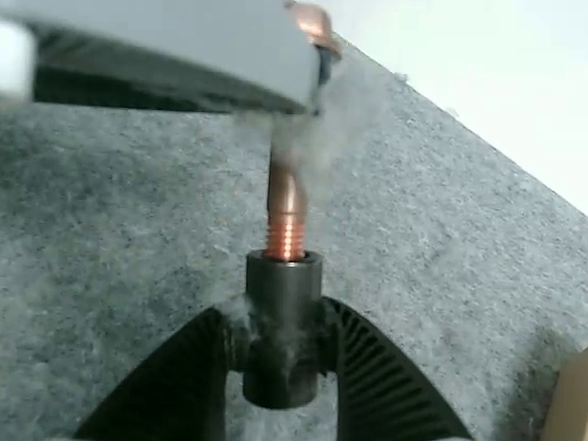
Of point <279, 164> and point <136, 302>, the one in front from the camera's view is point <279, 164>.
The black sleeve at <283, 312> has a depth from the camera of 11.0 centimetres.
The direct distance between the black sleeve at <283, 312> and point <253, 260> works out to 1.4 centimetres.
From point <7, 345> to point <279, 164> it is 14.1 centimetres.
From the viewpoint, point <56, 262> is farther than point <7, 345> by approximately 3.1 centimetres.
Point <107, 265> and point <136, 302> are 2.4 centimetres apart.
